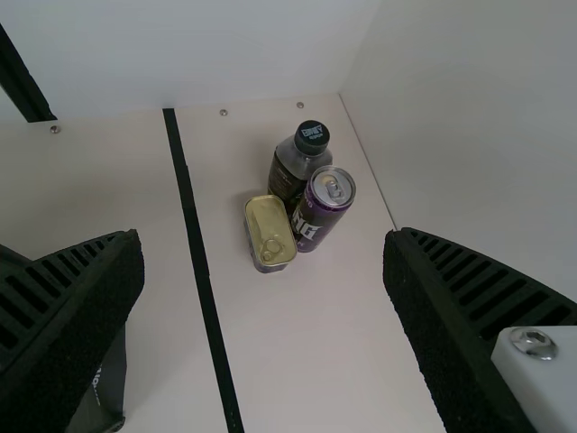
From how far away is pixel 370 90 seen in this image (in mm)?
579

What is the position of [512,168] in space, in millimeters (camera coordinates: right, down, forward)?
(233, -50, 367)

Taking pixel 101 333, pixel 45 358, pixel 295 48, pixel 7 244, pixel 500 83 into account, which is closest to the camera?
pixel 45 358

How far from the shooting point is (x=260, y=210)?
0.487 meters

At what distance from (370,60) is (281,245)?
13.10 inches

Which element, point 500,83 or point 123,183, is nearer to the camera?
point 500,83

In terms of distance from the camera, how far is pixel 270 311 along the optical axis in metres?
0.479

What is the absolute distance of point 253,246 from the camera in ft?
1.530

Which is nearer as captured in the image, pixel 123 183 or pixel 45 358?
pixel 45 358

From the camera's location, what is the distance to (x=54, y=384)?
0.068 meters

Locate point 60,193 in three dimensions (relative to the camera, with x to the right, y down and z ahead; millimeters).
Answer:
(-319, -31, 491)

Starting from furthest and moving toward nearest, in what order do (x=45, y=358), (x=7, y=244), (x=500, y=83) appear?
(x=7, y=244) > (x=500, y=83) > (x=45, y=358)

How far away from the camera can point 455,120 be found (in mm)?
426

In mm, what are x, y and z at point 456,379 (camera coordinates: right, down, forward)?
(33, 32, 70)

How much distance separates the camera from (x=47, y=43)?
429 millimetres

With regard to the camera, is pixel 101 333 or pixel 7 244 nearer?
pixel 101 333

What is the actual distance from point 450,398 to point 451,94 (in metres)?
0.429

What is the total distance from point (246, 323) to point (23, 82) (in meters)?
0.436

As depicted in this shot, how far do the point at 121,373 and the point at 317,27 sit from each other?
0.532 meters

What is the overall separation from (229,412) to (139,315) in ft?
0.534

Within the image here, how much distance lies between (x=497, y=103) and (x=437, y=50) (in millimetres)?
110

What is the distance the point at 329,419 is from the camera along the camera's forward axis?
1.432 ft

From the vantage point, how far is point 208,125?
587 mm
